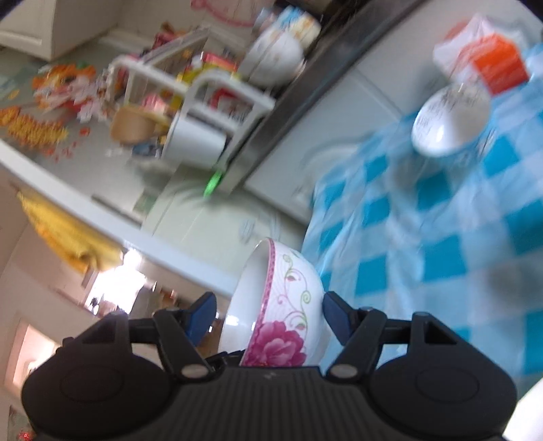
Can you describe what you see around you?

My black gripper is at a white piece of crockery with a pink floral design, and the view is tilted. Beside it is a table covered in a blue and white checked cloth, with a bowl and an orange and white packet on it. Further back there is a white rack with dishes and a cluttered area with a yellow cloth.

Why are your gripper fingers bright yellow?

They aren't yellow; they're black.

Which of these is closer to the viewer: the point at column 346, row 60 or the white rack near column 203, row 95? Tell me briefly.

The point at column 346, row 60 is nearer.

Estimate how far the white rack near column 203, row 95 lies from the point at column 424, row 293 in the physical scene. Round it. Tell me briefly.

Approximately 50 cm.

So how far away from us is the point at column 88, row 267 in this picture? Round it. Tell me briefly.

Close to 54 cm.

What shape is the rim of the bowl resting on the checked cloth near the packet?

Its rim is round.

